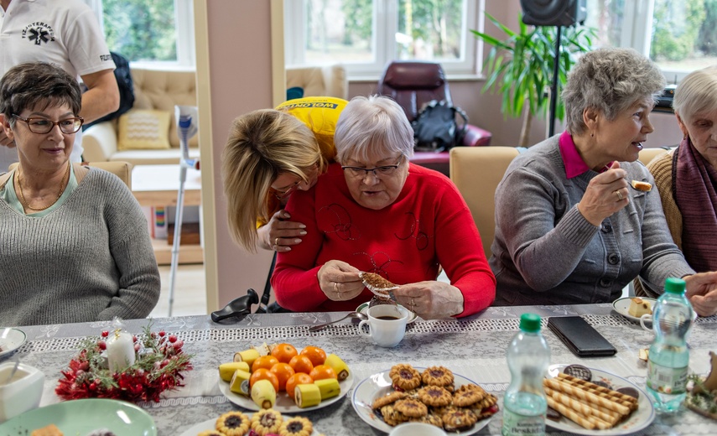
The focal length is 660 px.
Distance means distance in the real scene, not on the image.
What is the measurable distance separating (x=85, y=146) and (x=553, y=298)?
12.6 ft

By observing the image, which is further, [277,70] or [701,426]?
[277,70]

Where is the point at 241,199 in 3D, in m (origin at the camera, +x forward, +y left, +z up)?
(1.56, 0.28, 0.04)

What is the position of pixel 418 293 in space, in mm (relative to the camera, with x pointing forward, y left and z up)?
(1371, -124, -158)

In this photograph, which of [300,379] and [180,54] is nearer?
[300,379]

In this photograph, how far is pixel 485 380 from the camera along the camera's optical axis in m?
1.19

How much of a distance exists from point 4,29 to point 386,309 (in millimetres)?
1647

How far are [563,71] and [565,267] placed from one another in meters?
3.13

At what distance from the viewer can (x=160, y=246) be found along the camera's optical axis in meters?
4.32

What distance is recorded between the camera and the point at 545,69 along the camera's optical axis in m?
4.41

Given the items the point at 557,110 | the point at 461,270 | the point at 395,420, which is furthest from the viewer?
the point at 557,110

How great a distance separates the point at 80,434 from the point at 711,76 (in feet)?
5.49

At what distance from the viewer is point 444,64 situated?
19.1 ft

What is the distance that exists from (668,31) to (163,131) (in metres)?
3.72

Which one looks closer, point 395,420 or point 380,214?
point 395,420

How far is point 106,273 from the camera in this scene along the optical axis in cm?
166

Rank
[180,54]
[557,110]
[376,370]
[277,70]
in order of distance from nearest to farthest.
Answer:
[376,370]
[277,70]
[557,110]
[180,54]

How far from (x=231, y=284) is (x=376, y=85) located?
3.25 metres

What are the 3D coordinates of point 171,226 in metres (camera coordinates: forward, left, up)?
(4.81, 1.37, -0.06)

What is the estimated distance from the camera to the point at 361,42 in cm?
577

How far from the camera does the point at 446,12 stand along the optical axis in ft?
18.9

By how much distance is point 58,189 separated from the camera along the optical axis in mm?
1658

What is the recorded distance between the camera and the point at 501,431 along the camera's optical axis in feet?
3.26
